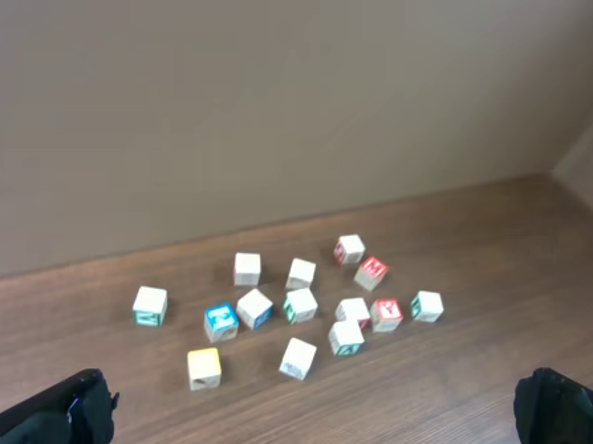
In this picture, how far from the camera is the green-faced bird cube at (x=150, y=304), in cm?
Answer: About 47.3 cm from the camera.
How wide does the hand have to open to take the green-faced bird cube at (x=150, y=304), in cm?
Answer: About 3.4 cm, judging by the image.
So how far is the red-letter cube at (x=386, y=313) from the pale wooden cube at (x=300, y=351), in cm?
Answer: The distance is about 12.7 cm.
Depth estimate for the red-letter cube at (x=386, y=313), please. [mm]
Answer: 541 mm or so.
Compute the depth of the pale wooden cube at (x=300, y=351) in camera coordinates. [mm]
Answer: Depth: 477 mm.
